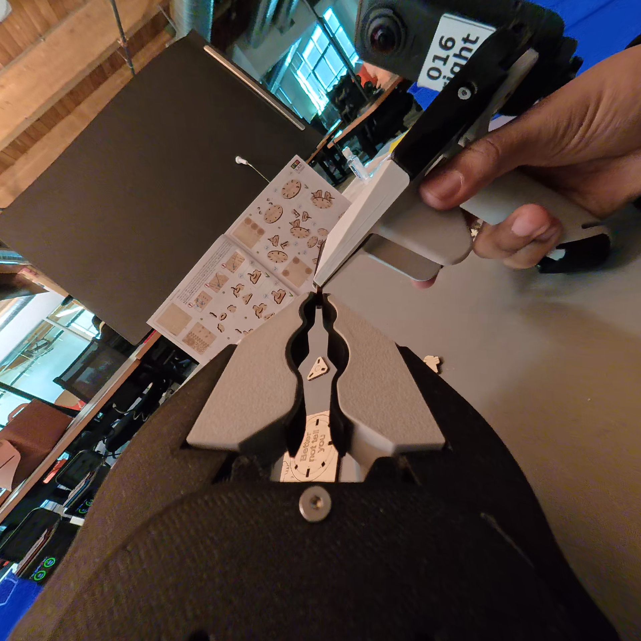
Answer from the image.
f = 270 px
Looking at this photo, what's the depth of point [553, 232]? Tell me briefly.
Roughly 14 cm from the viewpoint.
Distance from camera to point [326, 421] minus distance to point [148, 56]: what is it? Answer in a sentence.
I'd say -372 cm.
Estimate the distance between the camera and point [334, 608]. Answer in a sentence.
I'd estimate 4 cm.
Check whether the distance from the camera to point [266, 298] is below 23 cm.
No.
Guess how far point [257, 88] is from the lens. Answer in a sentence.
It's about 46 cm away.
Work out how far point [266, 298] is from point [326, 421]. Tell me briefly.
About 24 cm.
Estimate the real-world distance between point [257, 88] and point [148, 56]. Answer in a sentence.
The distance is about 550 cm.
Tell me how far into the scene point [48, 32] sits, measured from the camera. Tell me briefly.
About 292 cm from the camera.
